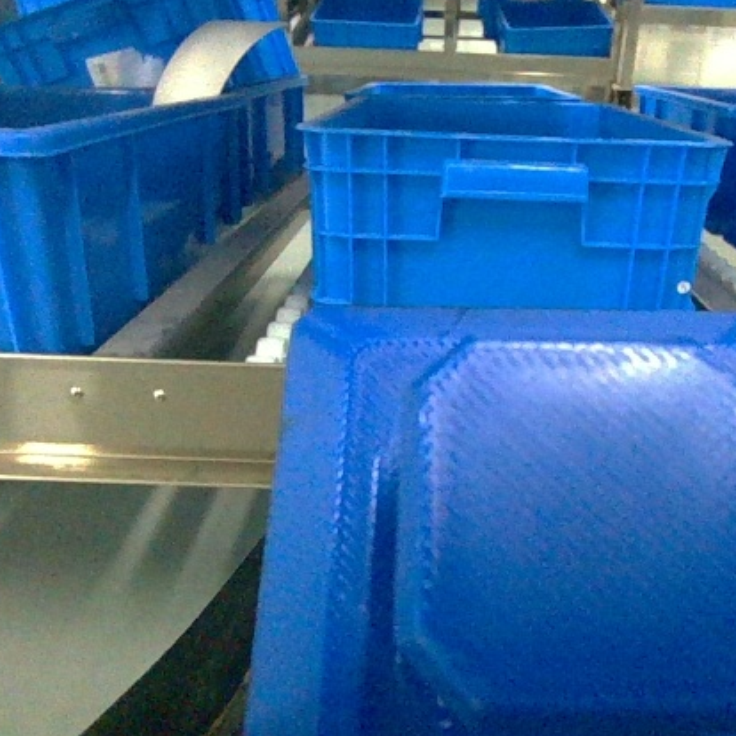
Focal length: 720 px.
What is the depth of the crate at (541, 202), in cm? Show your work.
Actual size ≈ 29.2 cm
Edges: (312, 198), (705, 205)
Size in the image = sqrt((705 - 312)^2 + (205 - 198)^2) = 393 px
Distance from the camera = focal length * actual size / size in the image = 720 * 29.2 / 393 = 53.5 cm
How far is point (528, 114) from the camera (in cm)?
89.5
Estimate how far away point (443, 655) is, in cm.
6.2
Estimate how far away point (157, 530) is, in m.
0.88
